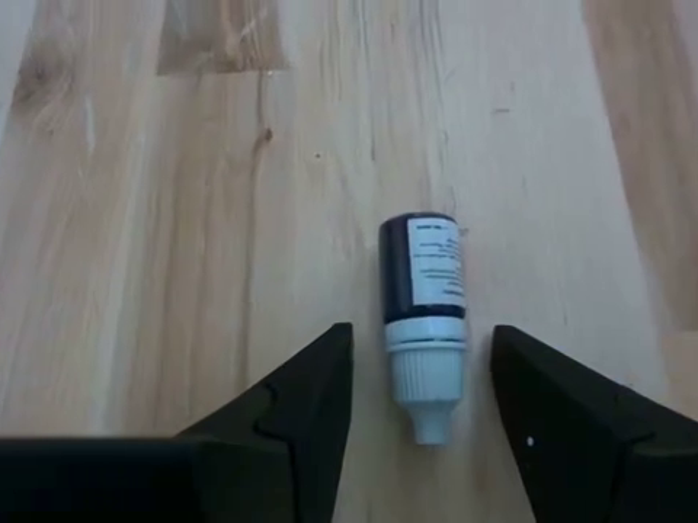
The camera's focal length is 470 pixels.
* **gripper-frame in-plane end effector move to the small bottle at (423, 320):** Left by 0.001 m; up by 0.010 m.
